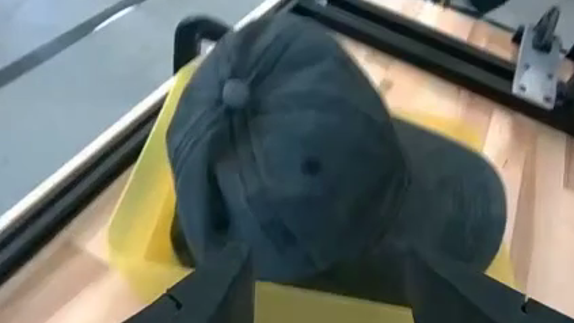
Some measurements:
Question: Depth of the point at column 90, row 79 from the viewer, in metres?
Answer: 1.67 meters

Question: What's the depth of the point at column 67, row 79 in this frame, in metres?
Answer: 1.65 meters

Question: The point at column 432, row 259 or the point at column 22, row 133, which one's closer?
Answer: the point at column 432, row 259

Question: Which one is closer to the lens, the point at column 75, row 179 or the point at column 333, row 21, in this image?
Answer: the point at column 75, row 179

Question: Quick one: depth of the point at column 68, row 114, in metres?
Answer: 1.53 meters

